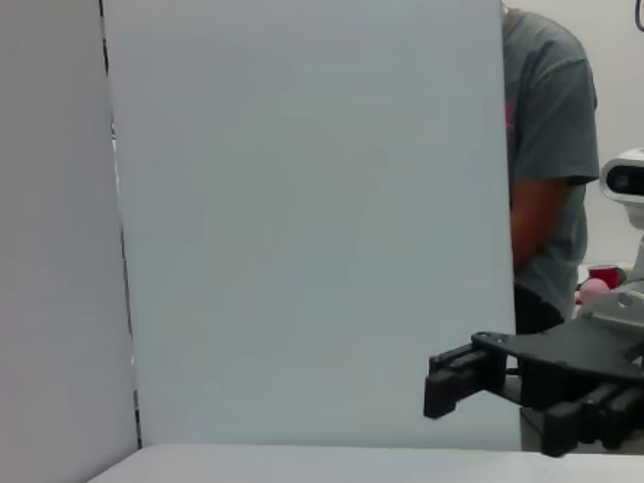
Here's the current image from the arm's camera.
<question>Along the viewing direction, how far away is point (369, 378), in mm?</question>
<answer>870 mm.</answer>
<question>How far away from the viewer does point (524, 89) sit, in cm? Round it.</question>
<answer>It's roughly 153 cm from the lens.</answer>
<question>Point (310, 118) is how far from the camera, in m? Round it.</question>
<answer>0.86 m or so.</answer>
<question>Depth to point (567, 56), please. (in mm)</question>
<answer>Maybe 1497 mm.</answer>
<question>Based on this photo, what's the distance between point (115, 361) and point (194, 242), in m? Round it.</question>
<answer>About 0.14 m apart.</answer>
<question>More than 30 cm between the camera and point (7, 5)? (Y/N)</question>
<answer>Y</answer>
